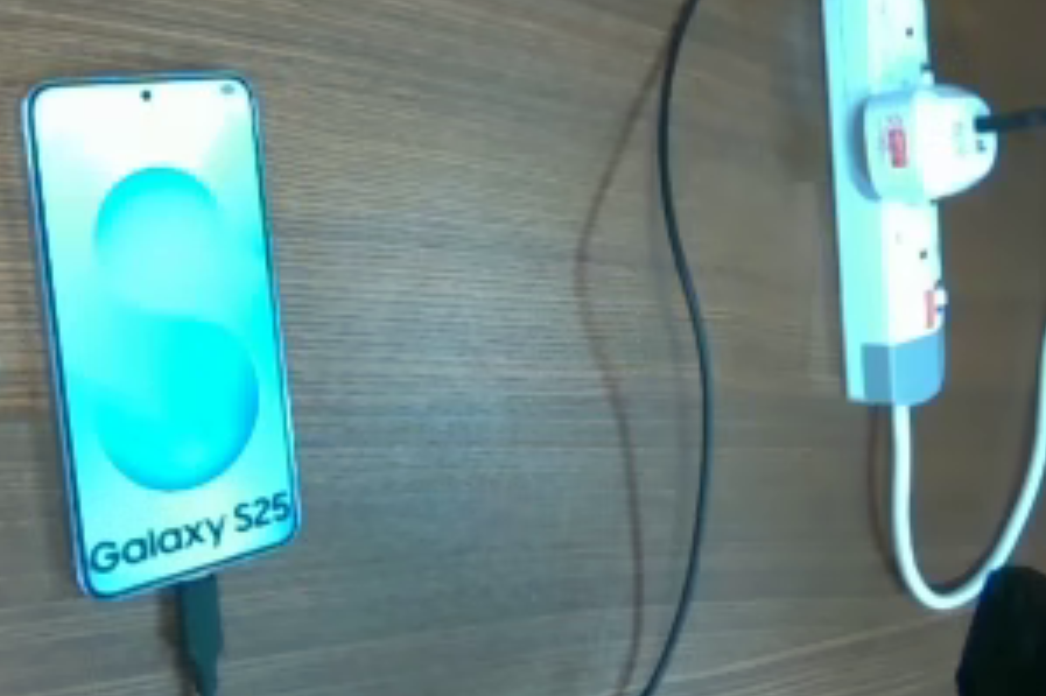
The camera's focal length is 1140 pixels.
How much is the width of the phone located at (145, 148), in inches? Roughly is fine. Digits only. 3
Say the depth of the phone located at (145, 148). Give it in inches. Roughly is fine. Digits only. 13
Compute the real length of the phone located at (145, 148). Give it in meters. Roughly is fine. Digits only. 0.15
